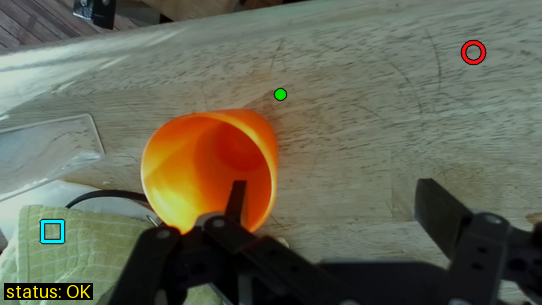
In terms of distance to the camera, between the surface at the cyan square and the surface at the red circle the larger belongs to the surface at the cyan square.
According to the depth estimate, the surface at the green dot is 23cm from the camera.
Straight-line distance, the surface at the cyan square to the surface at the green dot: 21cm.
